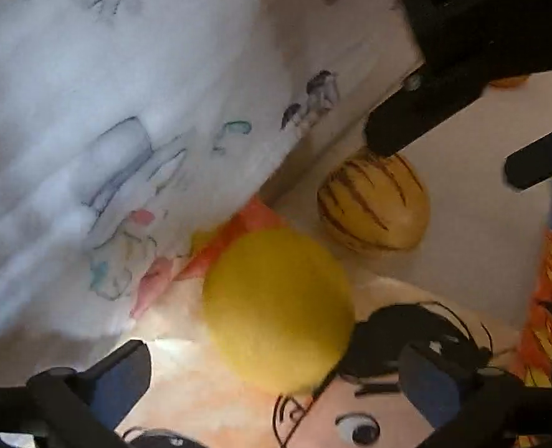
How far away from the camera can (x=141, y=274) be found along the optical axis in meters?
0.135

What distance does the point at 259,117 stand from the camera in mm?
169

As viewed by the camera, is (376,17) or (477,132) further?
(477,132)

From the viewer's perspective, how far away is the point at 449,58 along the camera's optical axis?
0.377 ft

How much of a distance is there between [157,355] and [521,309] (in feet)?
0.534

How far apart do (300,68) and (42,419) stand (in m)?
0.154

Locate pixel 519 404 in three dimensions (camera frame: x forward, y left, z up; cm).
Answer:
(7.7, -4.8, -3.5)

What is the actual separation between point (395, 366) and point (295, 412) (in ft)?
0.146

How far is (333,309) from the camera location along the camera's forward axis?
0.155m

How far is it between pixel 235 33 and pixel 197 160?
1.54 inches

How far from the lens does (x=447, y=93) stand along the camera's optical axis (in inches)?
5.13

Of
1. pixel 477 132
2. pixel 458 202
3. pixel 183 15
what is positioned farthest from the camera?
pixel 477 132

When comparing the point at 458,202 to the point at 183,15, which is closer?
the point at 183,15

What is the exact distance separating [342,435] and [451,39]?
0.138m

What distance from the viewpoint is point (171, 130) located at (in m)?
0.115

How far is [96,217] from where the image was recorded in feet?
0.344

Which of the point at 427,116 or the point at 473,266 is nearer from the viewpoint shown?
the point at 427,116

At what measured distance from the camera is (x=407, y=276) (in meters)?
0.208

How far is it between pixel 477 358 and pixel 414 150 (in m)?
0.144

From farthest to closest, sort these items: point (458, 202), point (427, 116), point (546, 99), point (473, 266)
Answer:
point (546, 99) > point (458, 202) > point (473, 266) > point (427, 116)

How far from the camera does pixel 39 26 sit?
0.072m

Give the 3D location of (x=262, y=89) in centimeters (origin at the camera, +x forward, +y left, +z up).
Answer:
(16.3, 0.5, 4.9)

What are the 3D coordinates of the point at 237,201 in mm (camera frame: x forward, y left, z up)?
(171, 14, 8)
